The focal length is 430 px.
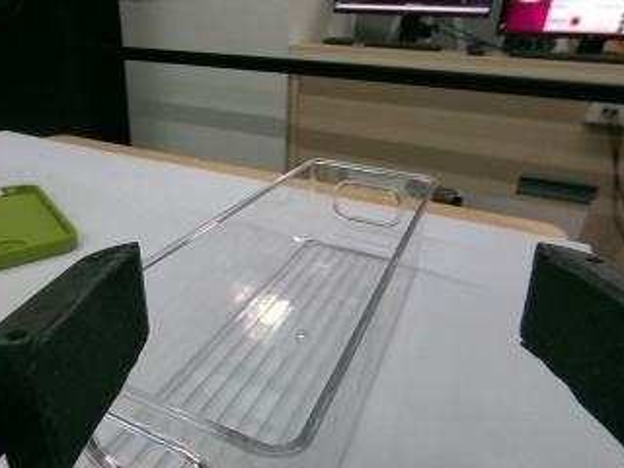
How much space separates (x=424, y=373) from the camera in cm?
23.3

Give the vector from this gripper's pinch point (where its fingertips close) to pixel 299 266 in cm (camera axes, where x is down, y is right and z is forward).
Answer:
(1.8, -1.4, 21.4)

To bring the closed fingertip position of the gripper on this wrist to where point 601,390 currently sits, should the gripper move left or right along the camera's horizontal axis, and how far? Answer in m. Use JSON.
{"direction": "right", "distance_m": 0.047}

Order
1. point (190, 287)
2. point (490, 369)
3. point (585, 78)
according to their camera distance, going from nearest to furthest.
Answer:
1. point (190, 287)
2. point (490, 369)
3. point (585, 78)

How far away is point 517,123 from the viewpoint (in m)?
1.309

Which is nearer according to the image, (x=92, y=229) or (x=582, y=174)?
(x=92, y=229)

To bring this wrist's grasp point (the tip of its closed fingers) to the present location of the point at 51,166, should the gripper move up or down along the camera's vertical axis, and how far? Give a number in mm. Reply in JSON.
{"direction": "up", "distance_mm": 91}

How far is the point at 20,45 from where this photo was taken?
1.401 m

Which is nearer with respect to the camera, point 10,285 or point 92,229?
point 10,285

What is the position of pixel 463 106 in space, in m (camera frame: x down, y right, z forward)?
(-0.402, 0.474, 1.347)

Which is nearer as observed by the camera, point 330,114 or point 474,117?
point 474,117

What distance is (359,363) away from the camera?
155mm

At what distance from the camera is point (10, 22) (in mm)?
1360

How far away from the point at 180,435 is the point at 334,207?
9.74 inches

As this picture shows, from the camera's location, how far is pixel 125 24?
165.6 centimetres

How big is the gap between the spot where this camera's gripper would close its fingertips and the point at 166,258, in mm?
103

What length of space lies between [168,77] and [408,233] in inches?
68.11

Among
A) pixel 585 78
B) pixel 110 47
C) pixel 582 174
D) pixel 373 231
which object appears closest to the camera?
pixel 373 231

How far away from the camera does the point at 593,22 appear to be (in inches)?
55.98

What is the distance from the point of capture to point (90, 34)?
4.765 feet

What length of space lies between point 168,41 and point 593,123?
1476 millimetres

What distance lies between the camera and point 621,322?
0.072 metres

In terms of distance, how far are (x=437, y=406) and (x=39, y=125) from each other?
1.758 metres

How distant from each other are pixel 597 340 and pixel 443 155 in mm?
1441

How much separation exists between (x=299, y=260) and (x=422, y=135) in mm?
1215

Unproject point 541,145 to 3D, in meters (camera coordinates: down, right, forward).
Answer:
(-0.270, 0.696, 1.310)

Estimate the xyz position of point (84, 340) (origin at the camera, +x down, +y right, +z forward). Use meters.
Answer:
(0.018, -0.038, 0.069)
